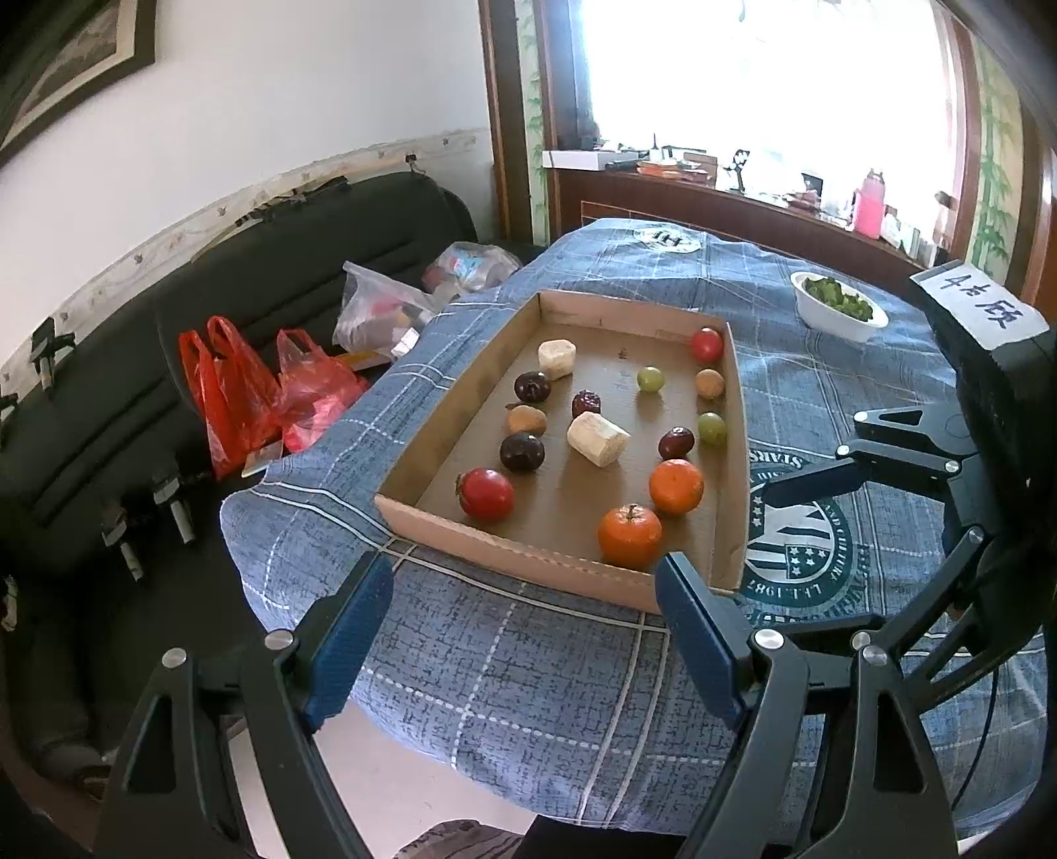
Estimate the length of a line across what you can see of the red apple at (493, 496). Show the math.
Actual span ≈ 3.3 cm
Edges: (457, 496), (514, 496)
Span in pixels = 514 - 457 = 57 px
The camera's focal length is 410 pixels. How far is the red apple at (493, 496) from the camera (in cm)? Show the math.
Depth = focal length * actual span / span in pixels = 410 * 3.3 / 57 = 23.7 cm
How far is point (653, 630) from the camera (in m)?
0.19
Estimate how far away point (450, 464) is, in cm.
28.2
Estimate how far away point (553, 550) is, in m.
0.23
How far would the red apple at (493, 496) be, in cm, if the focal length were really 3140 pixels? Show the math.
Depth = focal length * actual span / span in pixels = 3140 * 3.3 / 57 = 181.8 cm
